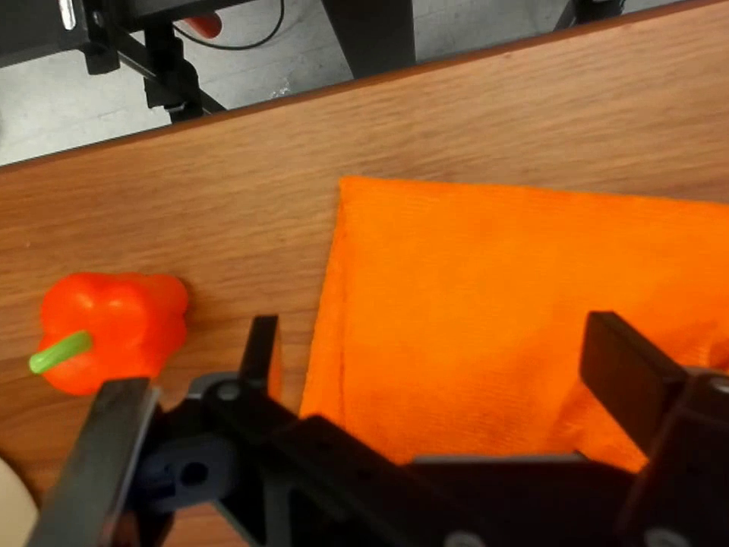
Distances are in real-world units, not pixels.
range the spot at 651,154 to the spot at 307,442: 0.20 metres.
the spot at 430,230 distance from viewpoint: 0.23 metres.
viewer distance to the spot at 587,381: 0.16 metres.
the spot at 105,303 camera distance: 0.20 metres.
range to the spot at 262,275: 0.25 metres.
